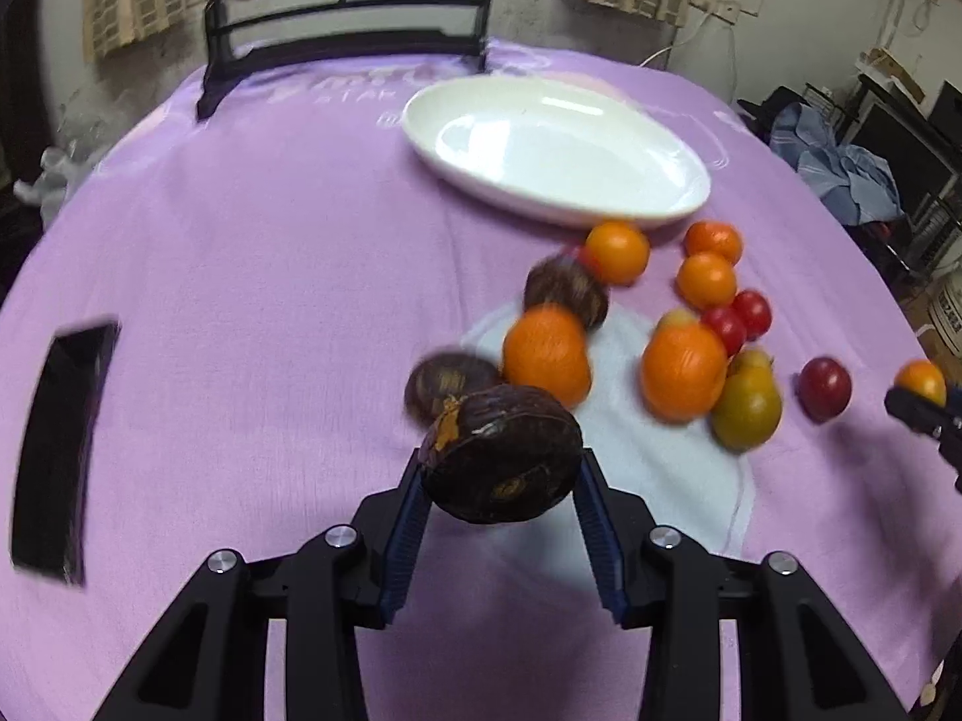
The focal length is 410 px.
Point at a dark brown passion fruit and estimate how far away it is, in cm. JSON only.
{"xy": [505, 454], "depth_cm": 9.6}
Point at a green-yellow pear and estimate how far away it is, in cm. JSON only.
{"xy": [749, 405], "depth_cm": 16.3}
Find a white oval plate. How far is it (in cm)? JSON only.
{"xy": [554, 150], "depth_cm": 31.3}
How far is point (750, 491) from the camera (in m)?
0.170
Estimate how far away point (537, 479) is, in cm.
10.2
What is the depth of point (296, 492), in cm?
14.3
